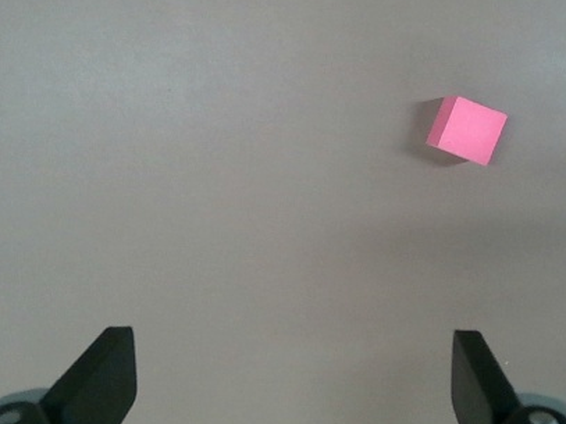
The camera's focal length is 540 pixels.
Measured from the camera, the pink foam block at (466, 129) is 58.6 cm away.
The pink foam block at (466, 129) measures 7.0 cm across.
